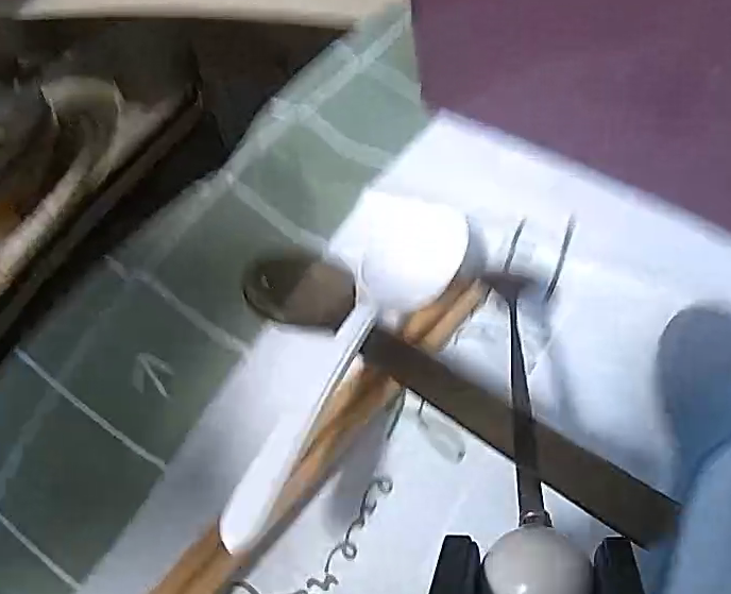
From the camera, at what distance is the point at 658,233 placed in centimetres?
21.3

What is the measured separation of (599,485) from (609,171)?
12.9 cm

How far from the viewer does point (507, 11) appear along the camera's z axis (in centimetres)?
21.4

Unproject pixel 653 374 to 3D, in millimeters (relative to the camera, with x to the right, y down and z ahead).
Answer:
(84, 22, 178)

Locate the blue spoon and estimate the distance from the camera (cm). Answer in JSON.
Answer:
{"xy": [709, 368], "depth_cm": 17.1}

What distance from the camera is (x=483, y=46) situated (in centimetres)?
23.3

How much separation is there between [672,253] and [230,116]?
0.677 feet

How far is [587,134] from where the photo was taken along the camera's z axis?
225 millimetres

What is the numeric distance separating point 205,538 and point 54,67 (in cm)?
36.6

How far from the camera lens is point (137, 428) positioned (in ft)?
0.653

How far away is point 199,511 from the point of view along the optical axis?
0.181 metres

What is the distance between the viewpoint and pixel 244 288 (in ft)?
0.741

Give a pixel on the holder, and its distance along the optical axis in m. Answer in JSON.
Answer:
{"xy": [645, 28], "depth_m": 0.178}

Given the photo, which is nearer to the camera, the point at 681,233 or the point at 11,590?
the point at 11,590

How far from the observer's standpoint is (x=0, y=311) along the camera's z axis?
244 millimetres

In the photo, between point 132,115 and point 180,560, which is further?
point 132,115

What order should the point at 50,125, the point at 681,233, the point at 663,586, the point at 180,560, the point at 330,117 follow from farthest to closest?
the point at 50,125
the point at 330,117
the point at 681,233
the point at 180,560
the point at 663,586

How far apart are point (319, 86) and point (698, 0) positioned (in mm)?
167

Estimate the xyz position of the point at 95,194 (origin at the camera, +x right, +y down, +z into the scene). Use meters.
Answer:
(-0.123, -0.047, 0.274)
